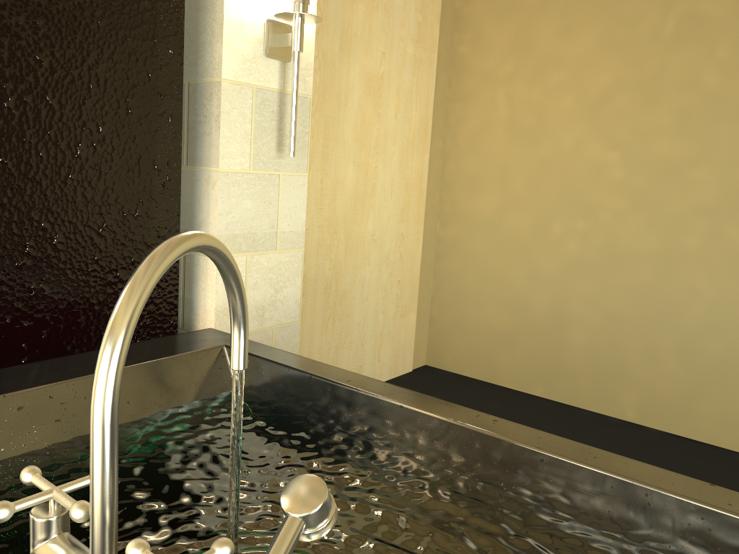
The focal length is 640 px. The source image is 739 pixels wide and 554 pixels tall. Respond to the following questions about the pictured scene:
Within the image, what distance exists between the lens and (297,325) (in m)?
2.70

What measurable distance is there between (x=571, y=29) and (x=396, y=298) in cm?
181

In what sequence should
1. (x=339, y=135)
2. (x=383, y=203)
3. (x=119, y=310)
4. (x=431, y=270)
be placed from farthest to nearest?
(x=431, y=270) > (x=383, y=203) > (x=339, y=135) > (x=119, y=310)

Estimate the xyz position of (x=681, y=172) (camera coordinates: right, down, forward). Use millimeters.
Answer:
(1581, -483, 3242)

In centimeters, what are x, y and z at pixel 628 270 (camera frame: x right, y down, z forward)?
(139, 2, 344)

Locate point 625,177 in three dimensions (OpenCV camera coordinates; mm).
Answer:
(1363, -477, 3410)

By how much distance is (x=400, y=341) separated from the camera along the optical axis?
13.0 feet

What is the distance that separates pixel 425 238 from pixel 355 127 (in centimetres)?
100

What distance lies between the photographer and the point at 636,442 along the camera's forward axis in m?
3.23

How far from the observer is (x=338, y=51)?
3.13 m

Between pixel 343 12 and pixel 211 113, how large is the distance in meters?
1.20

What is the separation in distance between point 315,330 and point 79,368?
5.94ft

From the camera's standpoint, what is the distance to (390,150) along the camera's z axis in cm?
360

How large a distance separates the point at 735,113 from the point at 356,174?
1874 millimetres

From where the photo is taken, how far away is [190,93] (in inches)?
91.2

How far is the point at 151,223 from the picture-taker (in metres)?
2.09

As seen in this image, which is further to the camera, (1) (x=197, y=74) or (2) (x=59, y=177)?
(1) (x=197, y=74)

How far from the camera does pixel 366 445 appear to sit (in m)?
1.49

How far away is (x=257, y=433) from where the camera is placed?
1.52m

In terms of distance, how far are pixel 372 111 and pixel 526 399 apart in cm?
187

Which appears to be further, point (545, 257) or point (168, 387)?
point (545, 257)

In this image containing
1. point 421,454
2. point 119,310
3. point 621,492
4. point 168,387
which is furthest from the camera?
point 168,387

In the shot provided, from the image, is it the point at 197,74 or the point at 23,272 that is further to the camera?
the point at 197,74
